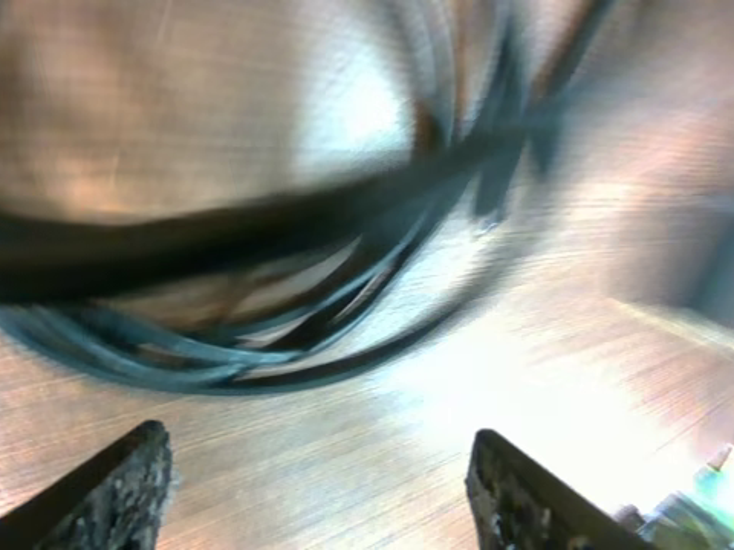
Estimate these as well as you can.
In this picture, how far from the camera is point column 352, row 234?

About 14.4 cm.

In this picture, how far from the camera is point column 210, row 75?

About 10.1 cm.

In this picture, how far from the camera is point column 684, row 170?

About 26.6 cm.

